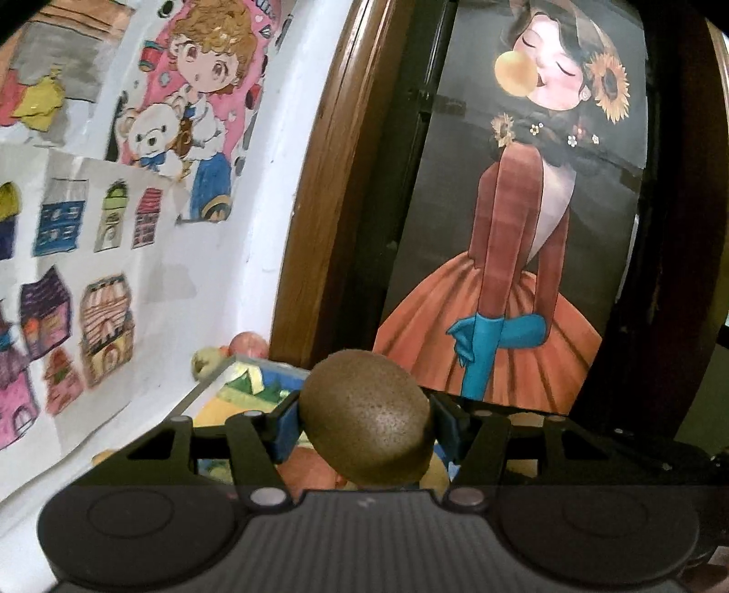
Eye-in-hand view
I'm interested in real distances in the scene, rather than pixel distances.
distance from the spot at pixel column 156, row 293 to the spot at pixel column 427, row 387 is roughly 66.4 cm
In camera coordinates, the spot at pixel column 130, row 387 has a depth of 31.1 cm.
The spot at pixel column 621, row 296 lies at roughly 72.0 cm from the camera.
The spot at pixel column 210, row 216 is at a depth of 40.4 cm.
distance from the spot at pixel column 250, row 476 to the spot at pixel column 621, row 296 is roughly 97.0 cm
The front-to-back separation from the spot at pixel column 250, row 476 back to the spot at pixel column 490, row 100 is 56.6 cm.
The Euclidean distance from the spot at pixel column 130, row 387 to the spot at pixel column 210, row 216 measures 24.2 cm.
